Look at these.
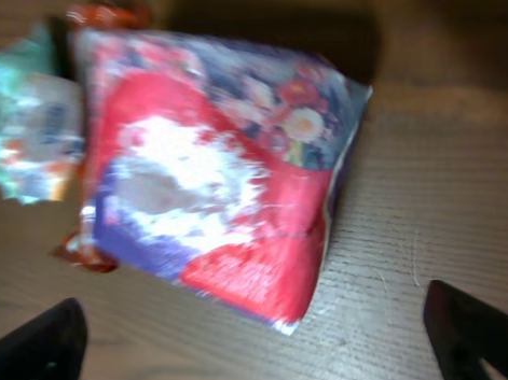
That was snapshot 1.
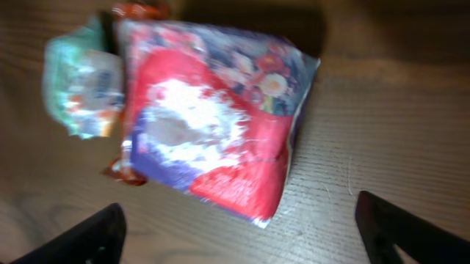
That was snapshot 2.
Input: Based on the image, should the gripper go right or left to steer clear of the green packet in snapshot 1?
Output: right
